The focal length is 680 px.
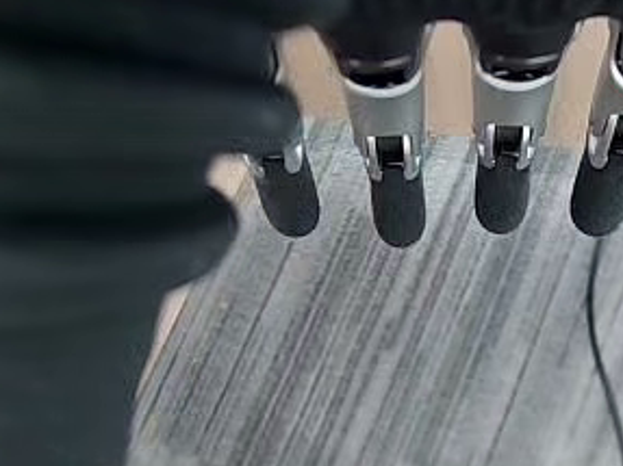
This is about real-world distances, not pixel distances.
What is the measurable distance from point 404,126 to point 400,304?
508 millimetres

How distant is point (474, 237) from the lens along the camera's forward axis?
0.655 metres

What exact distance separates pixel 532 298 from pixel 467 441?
148mm

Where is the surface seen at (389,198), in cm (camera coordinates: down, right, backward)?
(-0.9, 2.2, -19.1)

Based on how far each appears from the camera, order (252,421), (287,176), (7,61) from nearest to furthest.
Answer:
(7,61) < (287,176) < (252,421)

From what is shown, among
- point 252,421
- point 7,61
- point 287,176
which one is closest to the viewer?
point 7,61

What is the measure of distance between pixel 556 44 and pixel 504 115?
0.106 feet

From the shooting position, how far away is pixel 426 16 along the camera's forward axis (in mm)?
82

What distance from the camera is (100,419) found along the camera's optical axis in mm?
62

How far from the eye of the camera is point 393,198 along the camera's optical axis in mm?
191

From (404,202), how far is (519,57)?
0.076 meters

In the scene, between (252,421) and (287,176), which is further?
(252,421)

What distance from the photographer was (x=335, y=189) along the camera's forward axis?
70.9 centimetres

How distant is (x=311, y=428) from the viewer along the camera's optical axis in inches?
24.16

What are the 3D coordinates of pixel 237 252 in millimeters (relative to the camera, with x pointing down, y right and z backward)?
(21, -73, -704)

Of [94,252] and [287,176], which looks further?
[287,176]

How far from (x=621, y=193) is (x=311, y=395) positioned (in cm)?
49.8

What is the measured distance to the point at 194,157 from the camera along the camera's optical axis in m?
0.059

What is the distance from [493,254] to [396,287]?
9.8 centimetres

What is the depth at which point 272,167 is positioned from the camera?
0.449ft

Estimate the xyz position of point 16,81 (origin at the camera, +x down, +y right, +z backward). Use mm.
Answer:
(-9, -19, -49)

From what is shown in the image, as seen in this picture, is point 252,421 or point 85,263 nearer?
point 85,263

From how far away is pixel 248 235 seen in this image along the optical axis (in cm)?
70.9
